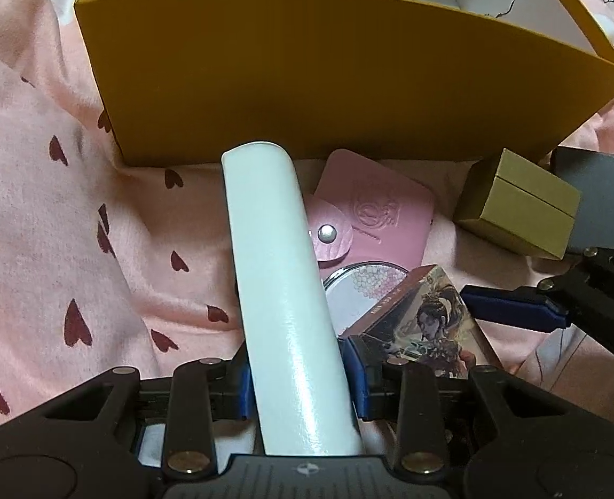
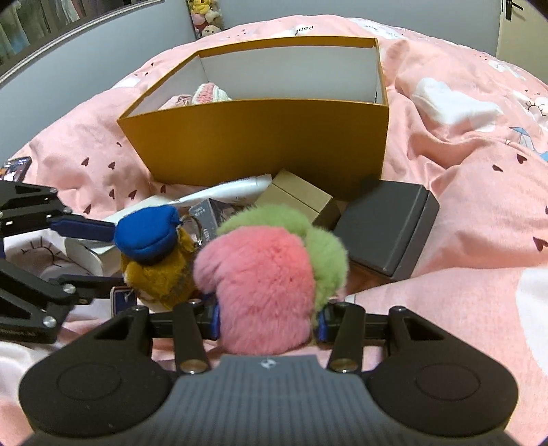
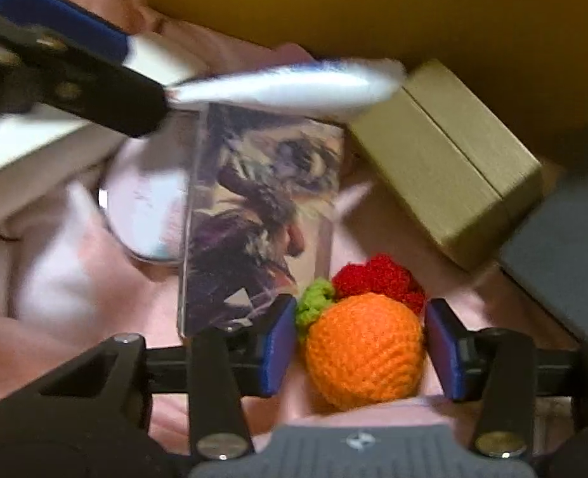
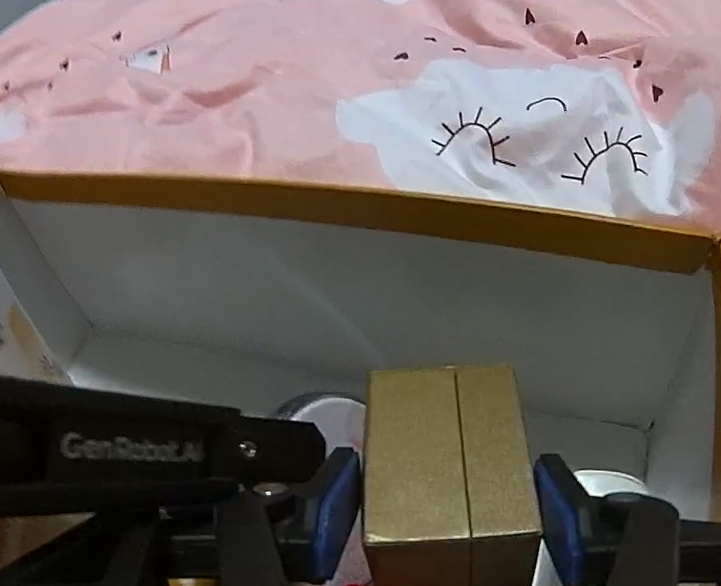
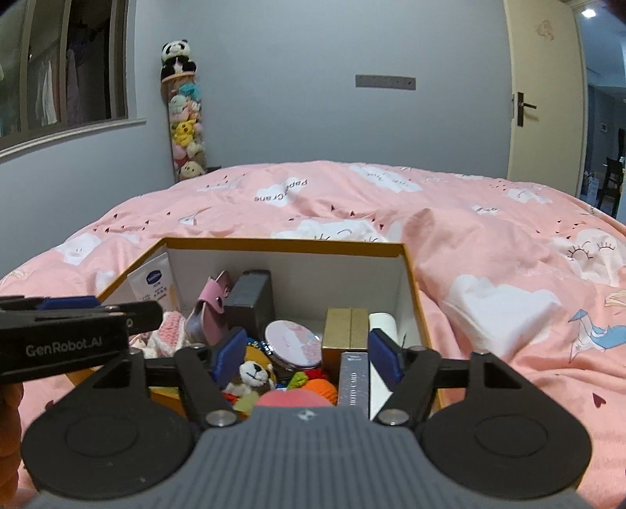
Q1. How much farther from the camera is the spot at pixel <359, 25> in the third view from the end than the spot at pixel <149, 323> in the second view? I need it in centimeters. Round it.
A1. 11 centimetres.

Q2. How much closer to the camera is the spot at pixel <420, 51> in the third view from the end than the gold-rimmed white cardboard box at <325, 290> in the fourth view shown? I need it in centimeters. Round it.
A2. 5 centimetres.

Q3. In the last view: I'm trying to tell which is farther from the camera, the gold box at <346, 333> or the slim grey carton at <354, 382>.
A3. The gold box.

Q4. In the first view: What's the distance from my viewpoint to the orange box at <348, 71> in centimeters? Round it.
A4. 17 centimetres.

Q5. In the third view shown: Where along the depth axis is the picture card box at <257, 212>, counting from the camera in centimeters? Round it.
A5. 18 centimetres.

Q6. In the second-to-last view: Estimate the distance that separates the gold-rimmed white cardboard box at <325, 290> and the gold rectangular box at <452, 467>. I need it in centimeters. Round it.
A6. 12 centimetres.

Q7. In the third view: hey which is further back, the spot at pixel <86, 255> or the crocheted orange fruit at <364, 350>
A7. The spot at pixel <86, 255>.

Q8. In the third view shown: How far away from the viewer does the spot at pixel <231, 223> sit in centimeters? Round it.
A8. 17 centimetres.

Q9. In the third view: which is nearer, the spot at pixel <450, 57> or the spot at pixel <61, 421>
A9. The spot at pixel <61, 421>.

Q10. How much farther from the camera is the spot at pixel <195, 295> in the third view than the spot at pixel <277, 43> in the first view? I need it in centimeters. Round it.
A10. 2 centimetres.

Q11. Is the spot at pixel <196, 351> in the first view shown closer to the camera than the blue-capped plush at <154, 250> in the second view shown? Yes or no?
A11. No.

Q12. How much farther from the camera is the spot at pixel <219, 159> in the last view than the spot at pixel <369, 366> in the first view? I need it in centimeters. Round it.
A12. 210 centimetres.

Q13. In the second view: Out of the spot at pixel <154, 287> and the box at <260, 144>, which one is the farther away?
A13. The box at <260, 144>.

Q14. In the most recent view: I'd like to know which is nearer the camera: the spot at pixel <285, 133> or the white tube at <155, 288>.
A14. The white tube at <155, 288>.

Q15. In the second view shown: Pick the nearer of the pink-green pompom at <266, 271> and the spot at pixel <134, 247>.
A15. The pink-green pompom at <266, 271>.

